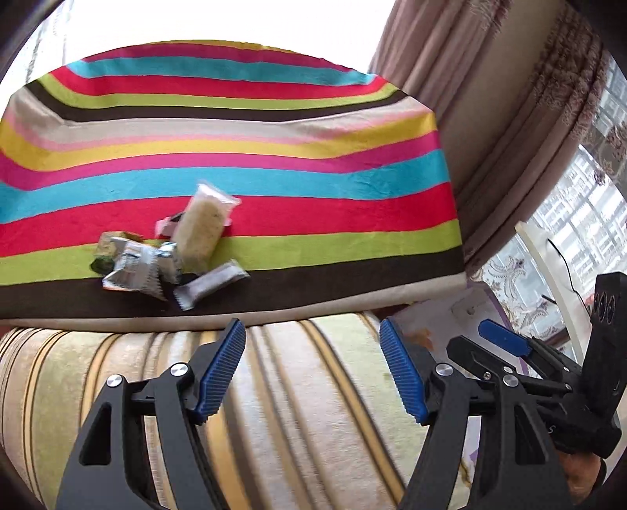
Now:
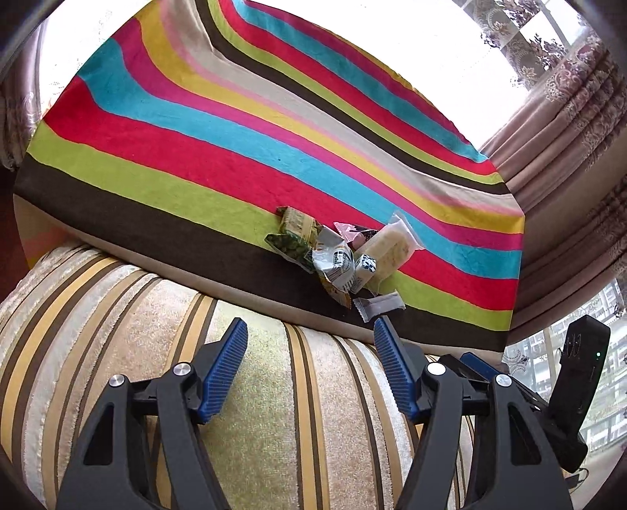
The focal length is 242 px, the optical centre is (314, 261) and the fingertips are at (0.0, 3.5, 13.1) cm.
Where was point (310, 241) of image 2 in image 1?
[115, 255]
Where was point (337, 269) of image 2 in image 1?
[121, 272]
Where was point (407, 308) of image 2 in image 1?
[253, 274]
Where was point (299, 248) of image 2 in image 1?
[109, 265]
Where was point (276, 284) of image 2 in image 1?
[103, 303]
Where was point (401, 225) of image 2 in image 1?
[202, 192]
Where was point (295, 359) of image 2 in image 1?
[93, 362]
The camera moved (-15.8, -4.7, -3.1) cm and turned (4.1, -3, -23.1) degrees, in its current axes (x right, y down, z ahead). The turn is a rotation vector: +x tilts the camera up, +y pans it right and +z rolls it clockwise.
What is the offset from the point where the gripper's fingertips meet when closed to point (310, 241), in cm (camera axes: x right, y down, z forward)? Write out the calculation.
In image 1: (115, 255)
Lens distortion: too large to triangulate
Depth ≈ 21.0 cm
Right of the camera = (x - centre x) · depth / focal length = (310 - 314) · 21.0 / 242 = -0.3 cm
Down from the camera = (y - centre y) · depth / focal length = (241 - 261) · 21.0 / 242 = -1.7 cm
From the fingertips = (right, down, depth) - fingertips = (-0.3, -1.7, 21.0) - (0.0, 3.5, 13.1) = (-0.3, -5.2, 7.9) cm
Between the fingers? no
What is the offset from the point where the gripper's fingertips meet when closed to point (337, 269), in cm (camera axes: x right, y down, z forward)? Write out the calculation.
In image 1: (121, 272)
Lens distortion: too large to triangulate
Depth ≈ 18.5 cm
Right of the camera = (x - centre x) · depth / focal length = (337 - 314) · 18.5 / 242 = 1.8 cm
Down from the camera = (y - centre y) · depth / focal length = (269 - 261) · 18.5 / 242 = 0.6 cm
From the fingertips = (right, down, depth) - fingertips = (1.8, 0.6, 18.5) - (0.0, 3.5, 13.1) = (1.8, -2.9, 5.4) cm
Between the fingers? no
